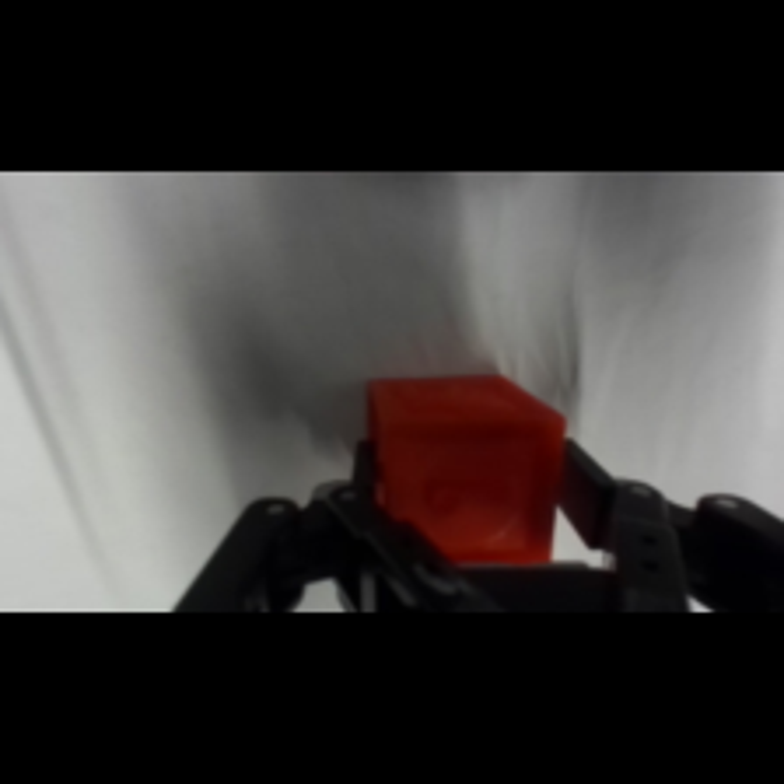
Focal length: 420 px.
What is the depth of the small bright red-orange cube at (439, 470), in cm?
13.6
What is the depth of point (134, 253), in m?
0.143
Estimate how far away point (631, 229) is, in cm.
15.6
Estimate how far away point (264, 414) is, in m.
0.163
